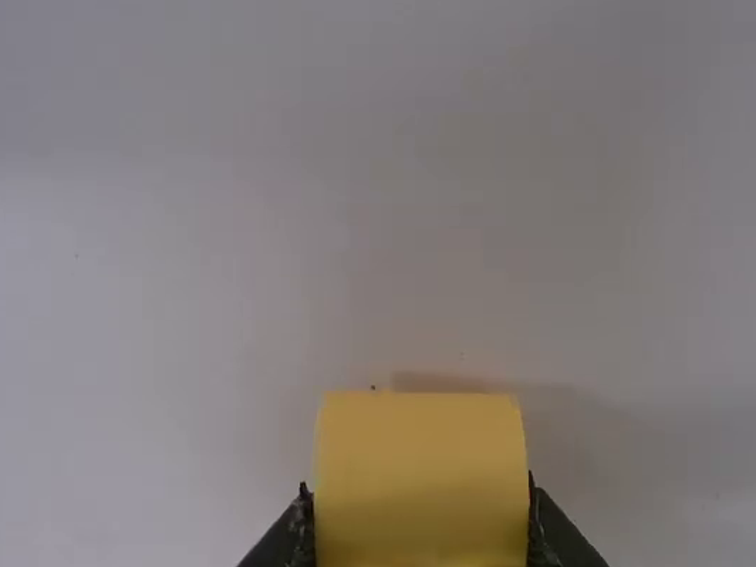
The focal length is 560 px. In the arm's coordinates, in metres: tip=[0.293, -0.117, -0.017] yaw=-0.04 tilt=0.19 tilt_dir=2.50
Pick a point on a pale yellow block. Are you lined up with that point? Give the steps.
Pale yellow block: pixel (422, 473)
Going straight down, the gripper lands at: (407, 523)
Gap right in the image ~ 0.003 m
Gap up in the image ~ 0.016 m
Image right, in the arm's axes = (cos(yaw), sin(yaw)) = (cos(-0.04), sin(-0.04)) = (0.999, -0.040)
Image up, in the arm's axes = (-sin(yaw), cos(yaw)) = (0.040, 0.999)
Move = gap right * image right + gap up * image up = 0.003 * (0.999, -0.040) + 0.016 * (0.040, 0.999) = (0.004, 0.016) m
Goal = tip + move = (0.293, -0.117) + (0.004, 0.016) = (0.297, -0.101) m
Length of the move = sqrt(0.004**2 + 0.016**2) = 0.016 m
Lined up (within 0.02 m)? 0.016 < 0.02, so yes
